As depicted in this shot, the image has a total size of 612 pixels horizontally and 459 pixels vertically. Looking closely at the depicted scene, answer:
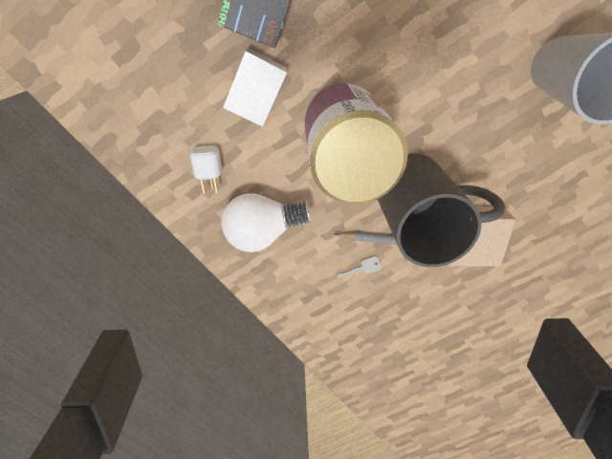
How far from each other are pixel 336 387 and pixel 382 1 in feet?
1.61

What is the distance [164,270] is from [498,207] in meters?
0.72

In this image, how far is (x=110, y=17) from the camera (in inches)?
13.59

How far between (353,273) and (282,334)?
0.424 feet

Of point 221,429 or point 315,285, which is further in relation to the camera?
point 221,429

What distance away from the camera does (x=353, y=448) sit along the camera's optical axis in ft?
6.23

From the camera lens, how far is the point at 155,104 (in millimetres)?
382

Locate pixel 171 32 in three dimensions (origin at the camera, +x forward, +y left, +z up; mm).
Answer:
(352, 116, 171)

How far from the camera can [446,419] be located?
63.8 cm

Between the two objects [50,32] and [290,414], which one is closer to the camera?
[50,32]

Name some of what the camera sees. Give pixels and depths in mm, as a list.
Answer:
- mug (435, 219): 422 mm
- bulb (260, 221): 388 mm
- key (365, 266): 481 mm
- block (255, 87): 354 mm
- cup (566, 69): 319 mm
- pen (369, 237): 454 mm

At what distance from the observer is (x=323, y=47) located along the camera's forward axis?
1.192 feet

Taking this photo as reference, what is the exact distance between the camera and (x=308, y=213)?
40.0cm

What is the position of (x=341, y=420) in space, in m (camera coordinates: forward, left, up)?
(1.790, -0.158, -0.840)

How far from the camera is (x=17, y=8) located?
33.9cm

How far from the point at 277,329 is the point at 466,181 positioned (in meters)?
0.29

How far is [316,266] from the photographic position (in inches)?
18.98
